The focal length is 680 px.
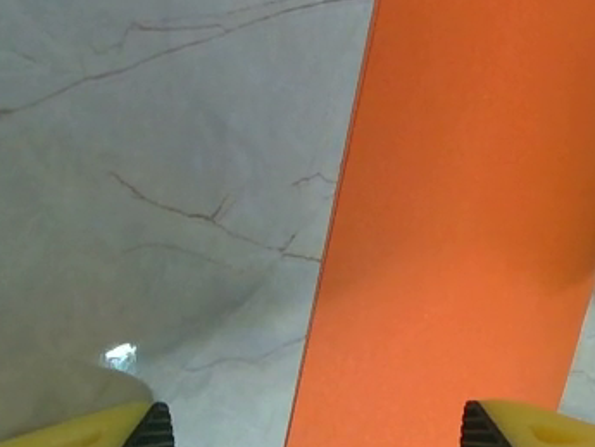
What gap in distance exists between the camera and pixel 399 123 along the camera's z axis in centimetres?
10.9

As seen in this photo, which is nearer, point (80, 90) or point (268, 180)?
point (80, 90)

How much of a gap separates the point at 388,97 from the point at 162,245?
43 mm

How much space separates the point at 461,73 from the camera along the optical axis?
0.116 m

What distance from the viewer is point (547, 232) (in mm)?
154

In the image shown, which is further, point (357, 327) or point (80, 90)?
point (357, 327)

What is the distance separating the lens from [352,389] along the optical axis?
0.403 ft

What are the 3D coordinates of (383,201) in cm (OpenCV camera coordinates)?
(1.4, -0.4, 11.2)

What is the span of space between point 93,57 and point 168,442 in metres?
0.052

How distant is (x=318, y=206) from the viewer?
0.103m

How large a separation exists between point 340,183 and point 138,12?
4.2cm

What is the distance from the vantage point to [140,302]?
0.087 metres

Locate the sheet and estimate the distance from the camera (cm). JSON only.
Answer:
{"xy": [509, 107], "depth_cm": 12.8}

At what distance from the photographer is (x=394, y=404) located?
0.436 ft

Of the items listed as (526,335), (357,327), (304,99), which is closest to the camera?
(304,99)

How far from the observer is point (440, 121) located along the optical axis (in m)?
0.116

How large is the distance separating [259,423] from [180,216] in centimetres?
4.1

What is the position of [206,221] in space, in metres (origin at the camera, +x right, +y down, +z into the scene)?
(-0.012, 0.000, 0.090)
